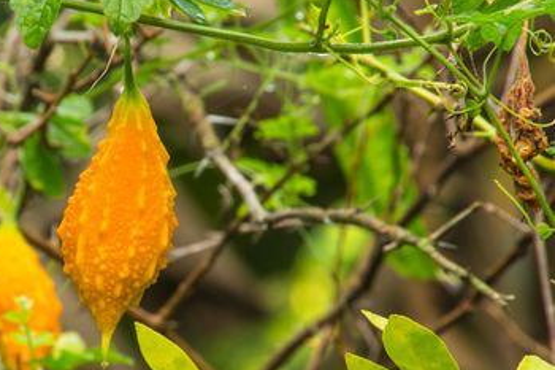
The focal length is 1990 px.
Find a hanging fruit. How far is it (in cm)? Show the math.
Location: (121, 215)
Endpoints: (105, 351), (127, 56)
Size in pixels = sqrt((127 - 105)**2 + (351 - 56)**2) = 296 px
Physical size ~ 8.9 cm
Distance from the camera = focal length * physical size / size in pixels = 1990 * 8.9 / 296 = 59.8 cm
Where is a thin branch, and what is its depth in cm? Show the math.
Location: (384, 234)
Endpoints: (276, 211), (505, 297)
Size in pixels = sqrt((505 - 276)**2 + (297 - 211)**2) = 245 px
Physical size ~ 10.0 cm
Distance from the camera = focal length * physical size / size in pixels = 1990 * 10.0 / 245 = 81.2 cm
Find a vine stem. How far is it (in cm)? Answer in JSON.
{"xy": [92, 7], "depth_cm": 58.8}
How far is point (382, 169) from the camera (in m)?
1.011
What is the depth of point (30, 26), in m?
0.551
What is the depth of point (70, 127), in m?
0.935
